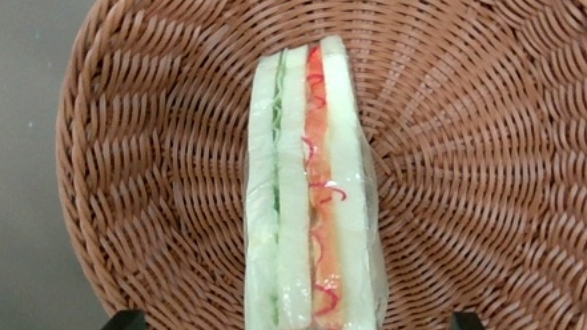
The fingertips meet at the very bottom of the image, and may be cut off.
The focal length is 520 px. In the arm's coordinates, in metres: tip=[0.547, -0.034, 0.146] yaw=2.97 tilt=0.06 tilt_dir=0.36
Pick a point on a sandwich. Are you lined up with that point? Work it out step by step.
Sandwich: at (310, 214)
Where the gripper would land: (311, 278)
Offset right in the image ~ -0.002 m
Offset up in the image ~ 0.019 m
Image right, in the arm's axes = (cos(yaw), sin(yaw)) = (cos(2.97), sin(2.97)) = (-0.985, 0.171)
Image up, in the arm's axes = (-sin(yaw), cos(yaw)) = (-0.171, -0.985)
Move = offset right * image right + offset up * image up = -0.002 * (-0.985, 0.171) + 0.019 * (-0.171, -0.985) = (-0.001, -0.019) m
New position = tip + move = (0.547, -0.034) + (-0.001, -0.019) = (0.546, -0.053) m
Length of the move = sqrt((-0.001)**2 + (-0.019)**2) = 0.019 m
Lined up (within 0.02 m)? 0.019 < 0.02, so yes
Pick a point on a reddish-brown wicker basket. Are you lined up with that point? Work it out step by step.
Reddish-brown wicker basket: at (550, 69)
Where the gripper would land: (311, 278)
Offset right in the image ~ 0.116 m
Offset up in the image ~ 0.073 m
Image right, in the arm's axes = (cos(yaw), sin(yaw)) = (cos(2.97), sin(2.97)) = (-0.985, 0.171)
Image up, in the arm's axes = (-sin(yaw), cos(yaw)) = (-0.171, -0.985)
Move = offset right * image right + offset up * image up = 0.116 * (-0.985, 0.171) + 0.073 * (-0.171, -0.985) = (-0.127, -0.052) m
New position = tip + move = (0.547, -0.034) + (-0.127, -0.052) = (0.420, -0.086) m
Length of the move = sqrt((-0.127)**2 + (-0.052)**2) = 0.137 m
Lined up (within 0.02 m)? 0.137 >= 0.02, so no
